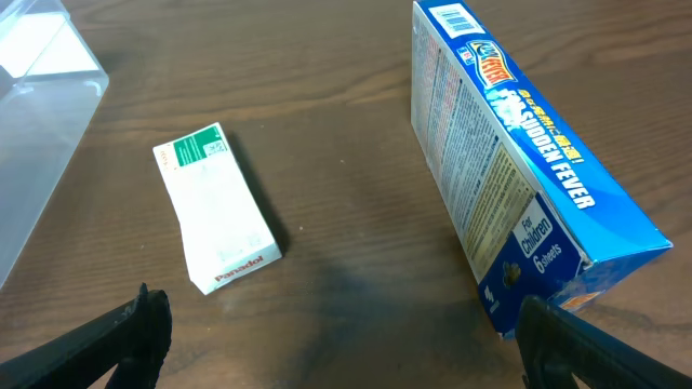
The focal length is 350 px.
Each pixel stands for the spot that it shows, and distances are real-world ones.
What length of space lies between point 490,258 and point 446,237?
0.169 feet

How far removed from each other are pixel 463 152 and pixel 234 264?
0.139m

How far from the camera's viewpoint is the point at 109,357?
71mm

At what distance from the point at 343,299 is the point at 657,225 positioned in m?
0.202

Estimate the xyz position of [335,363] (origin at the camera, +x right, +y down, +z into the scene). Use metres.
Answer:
(-0.004, 0.091, 0.186)

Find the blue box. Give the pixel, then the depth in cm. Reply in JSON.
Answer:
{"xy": [519, 185], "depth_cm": 12.9}

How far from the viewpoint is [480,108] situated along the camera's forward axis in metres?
0.149

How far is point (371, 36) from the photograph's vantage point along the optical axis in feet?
1.187

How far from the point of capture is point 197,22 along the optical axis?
1.337ft

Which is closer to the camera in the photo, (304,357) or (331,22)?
(304,357)

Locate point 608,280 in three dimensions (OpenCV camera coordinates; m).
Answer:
(0.087, 0.029, 0.114)

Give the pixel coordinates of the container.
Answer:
(44, 65)

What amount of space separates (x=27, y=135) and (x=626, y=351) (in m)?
0.360

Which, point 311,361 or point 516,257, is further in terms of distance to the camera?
point 311,361

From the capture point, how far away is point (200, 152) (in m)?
0.247

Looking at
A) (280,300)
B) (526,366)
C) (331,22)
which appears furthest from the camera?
(331,22)

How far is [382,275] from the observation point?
21.3 cm

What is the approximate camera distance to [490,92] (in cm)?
14.7

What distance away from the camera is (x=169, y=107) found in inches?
12.62
